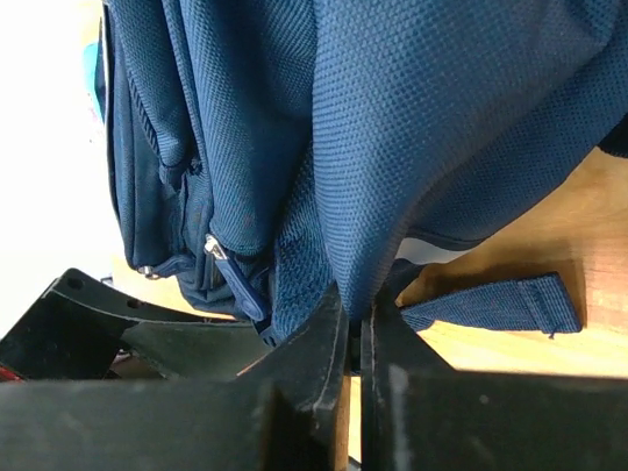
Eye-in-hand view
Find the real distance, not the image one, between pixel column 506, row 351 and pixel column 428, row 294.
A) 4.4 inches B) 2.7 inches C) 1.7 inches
C
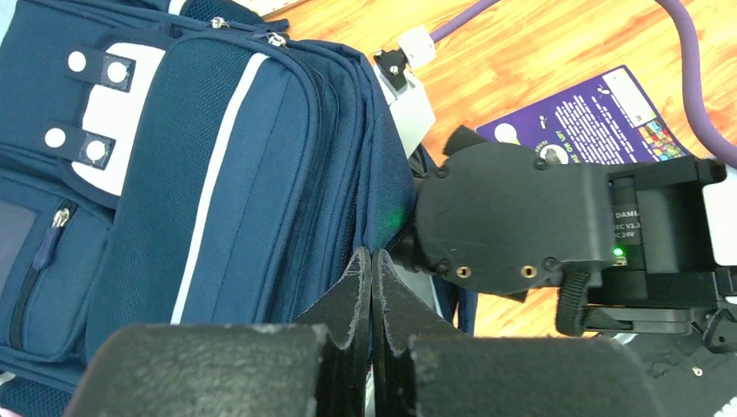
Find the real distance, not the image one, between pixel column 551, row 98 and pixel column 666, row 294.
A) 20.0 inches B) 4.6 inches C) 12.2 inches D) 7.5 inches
C
